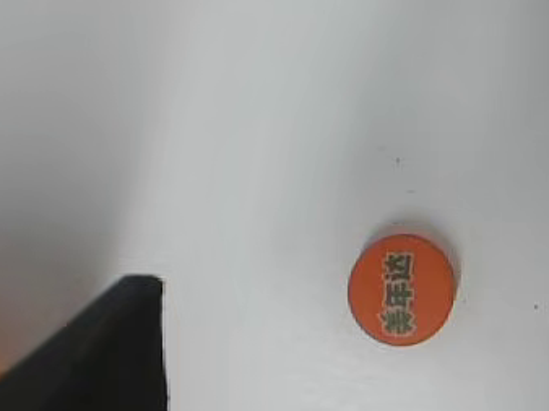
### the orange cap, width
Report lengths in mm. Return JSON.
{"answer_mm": 27}

